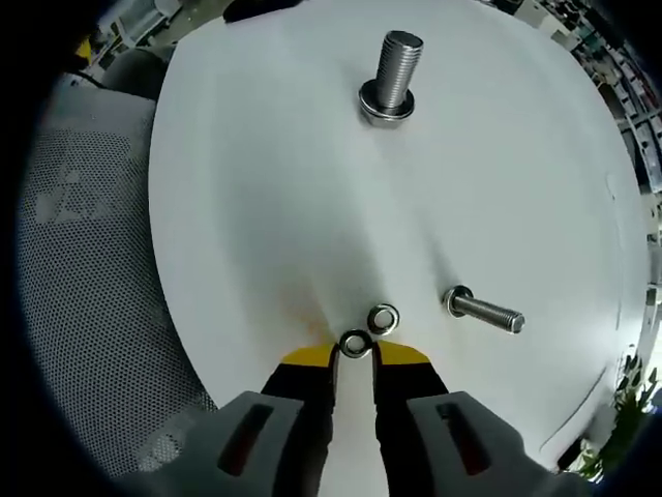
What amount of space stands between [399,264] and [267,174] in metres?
0.101

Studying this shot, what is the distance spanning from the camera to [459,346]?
0.127 m

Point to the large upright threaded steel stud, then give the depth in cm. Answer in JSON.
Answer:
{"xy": [396, 70], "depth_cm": 8.3}

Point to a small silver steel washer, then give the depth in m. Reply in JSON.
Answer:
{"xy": [355, 345], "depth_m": 0.124}

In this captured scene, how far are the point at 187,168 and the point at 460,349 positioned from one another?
0.245 meters

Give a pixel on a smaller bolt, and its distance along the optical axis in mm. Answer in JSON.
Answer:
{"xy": [483, 309], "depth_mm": 91}

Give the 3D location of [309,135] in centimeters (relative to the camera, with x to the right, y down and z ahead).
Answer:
(-2.4, -7.4, 13.2)

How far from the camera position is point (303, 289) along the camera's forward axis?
0.415ft

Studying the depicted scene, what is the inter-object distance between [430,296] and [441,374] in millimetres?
62

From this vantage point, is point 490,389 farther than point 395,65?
Yes

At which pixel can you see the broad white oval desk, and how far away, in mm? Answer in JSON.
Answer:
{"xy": [258, 206], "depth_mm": 128}

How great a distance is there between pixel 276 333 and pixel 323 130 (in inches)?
5.36

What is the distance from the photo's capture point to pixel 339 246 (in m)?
0.128

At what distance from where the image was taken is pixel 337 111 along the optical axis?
0.133m

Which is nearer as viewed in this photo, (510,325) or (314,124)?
(510,325)

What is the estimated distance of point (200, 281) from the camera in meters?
0.125

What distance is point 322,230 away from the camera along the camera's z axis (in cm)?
12.8

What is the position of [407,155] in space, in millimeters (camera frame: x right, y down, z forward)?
(41, -60, 132)

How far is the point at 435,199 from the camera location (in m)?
0.131

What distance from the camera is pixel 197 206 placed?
12.7 cm
